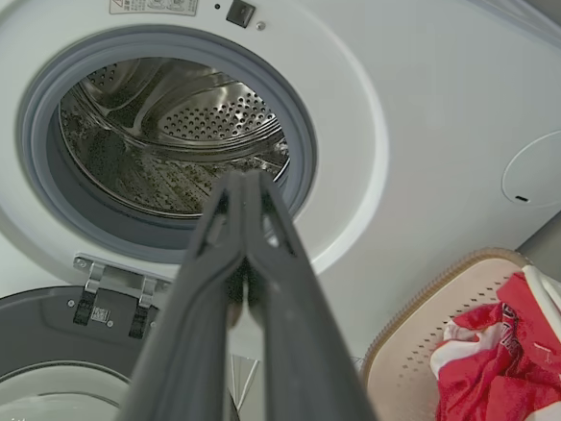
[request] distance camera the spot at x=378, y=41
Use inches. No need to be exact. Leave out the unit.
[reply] 17
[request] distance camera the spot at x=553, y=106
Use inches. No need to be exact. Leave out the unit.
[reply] 20
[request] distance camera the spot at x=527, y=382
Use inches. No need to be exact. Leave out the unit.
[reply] 21
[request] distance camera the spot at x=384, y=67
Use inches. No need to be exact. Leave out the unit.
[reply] 18
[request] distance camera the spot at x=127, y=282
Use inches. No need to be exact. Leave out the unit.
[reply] 26
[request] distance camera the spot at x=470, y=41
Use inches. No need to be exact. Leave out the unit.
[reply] 17
